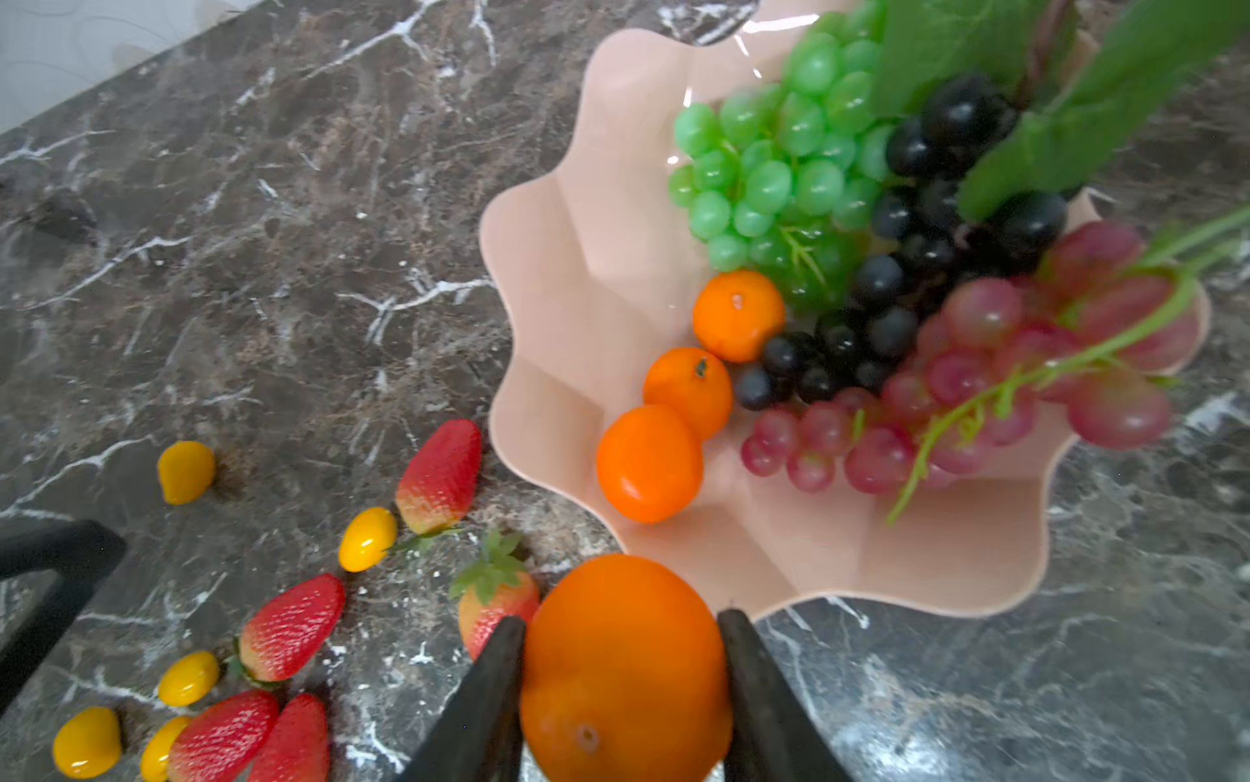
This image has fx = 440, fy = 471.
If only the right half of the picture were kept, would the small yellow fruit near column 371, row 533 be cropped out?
Yes
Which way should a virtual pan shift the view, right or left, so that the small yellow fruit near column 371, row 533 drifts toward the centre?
Left
